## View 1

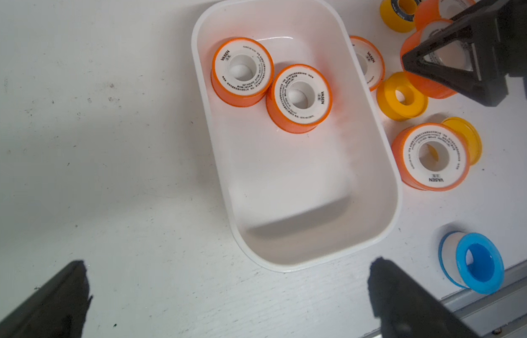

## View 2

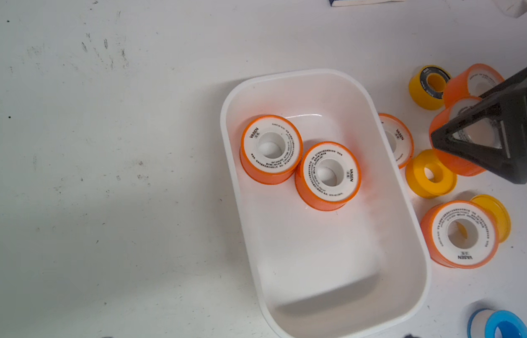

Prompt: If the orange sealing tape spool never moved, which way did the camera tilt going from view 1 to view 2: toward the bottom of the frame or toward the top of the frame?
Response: Toward the top of the frame

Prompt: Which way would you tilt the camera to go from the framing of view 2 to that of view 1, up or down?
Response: Down

